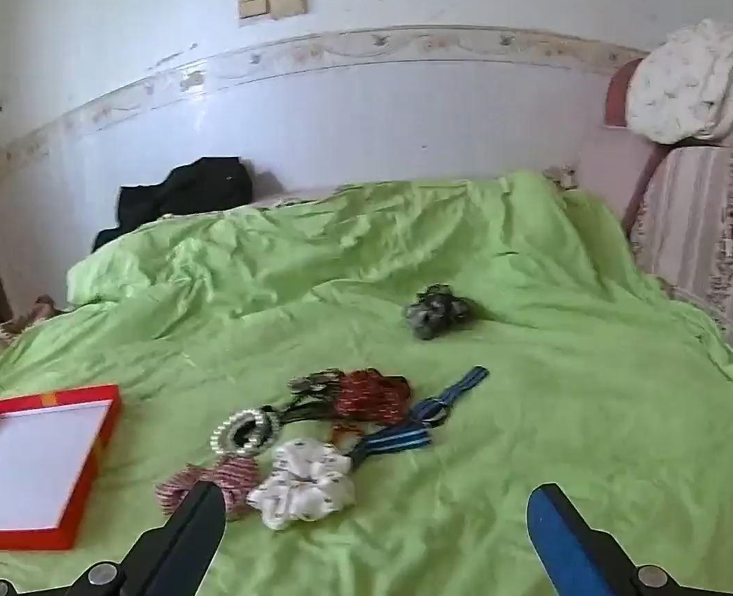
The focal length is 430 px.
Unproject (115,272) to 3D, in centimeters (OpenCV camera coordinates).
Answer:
(-52.2, -7.2, 78.0)

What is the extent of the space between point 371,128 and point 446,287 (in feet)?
1.716

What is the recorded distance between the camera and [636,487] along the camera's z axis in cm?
28.9

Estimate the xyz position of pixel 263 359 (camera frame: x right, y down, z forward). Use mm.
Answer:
(-145, 84, 580)

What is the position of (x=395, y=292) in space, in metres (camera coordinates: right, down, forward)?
(0.048, -0.010, 0.705)

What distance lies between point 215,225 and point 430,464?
64.0 cm

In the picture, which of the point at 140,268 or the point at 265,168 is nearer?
the point at 140,268

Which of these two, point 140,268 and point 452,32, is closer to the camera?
point 140,268

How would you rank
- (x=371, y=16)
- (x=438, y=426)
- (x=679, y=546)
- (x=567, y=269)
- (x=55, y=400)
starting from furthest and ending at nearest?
1. (x=371, y=16)
2. (x=567, y=269)
3. (x=55, y=400)
4. (x=438, y=426)
5. (x=679, y=546)

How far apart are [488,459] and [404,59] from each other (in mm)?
904

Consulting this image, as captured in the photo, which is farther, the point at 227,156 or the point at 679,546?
the point at 227,156

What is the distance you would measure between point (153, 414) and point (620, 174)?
0.938 meters

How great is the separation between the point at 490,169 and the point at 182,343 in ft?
2.605

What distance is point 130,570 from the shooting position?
0.061 m

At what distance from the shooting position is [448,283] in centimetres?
70.9

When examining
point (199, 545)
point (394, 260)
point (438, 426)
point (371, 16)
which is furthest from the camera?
point (371, 16)

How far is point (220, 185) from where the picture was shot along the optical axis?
2.949 ft

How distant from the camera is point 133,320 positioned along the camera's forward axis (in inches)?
26.81

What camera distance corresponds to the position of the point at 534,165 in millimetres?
976

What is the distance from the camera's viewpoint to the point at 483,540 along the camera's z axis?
0.891 feet

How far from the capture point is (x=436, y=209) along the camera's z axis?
0.748 metres

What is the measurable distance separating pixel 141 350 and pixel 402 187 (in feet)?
1.804

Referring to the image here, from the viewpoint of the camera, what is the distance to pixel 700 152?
50.7 cm
